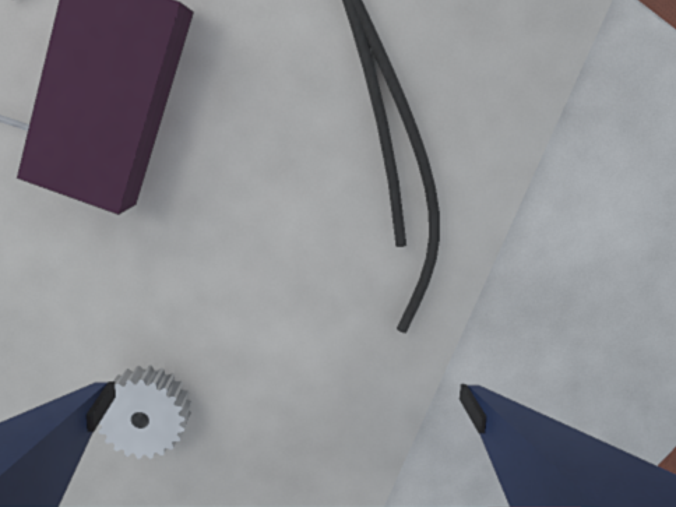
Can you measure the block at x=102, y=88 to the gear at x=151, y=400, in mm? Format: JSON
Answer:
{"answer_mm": 151}
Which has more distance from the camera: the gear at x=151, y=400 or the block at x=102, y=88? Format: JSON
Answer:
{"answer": "gear"}
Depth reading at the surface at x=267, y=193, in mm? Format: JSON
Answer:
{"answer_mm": 249}
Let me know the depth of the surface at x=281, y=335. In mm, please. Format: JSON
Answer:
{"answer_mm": 270}
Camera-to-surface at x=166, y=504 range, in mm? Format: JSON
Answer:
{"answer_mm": 297}
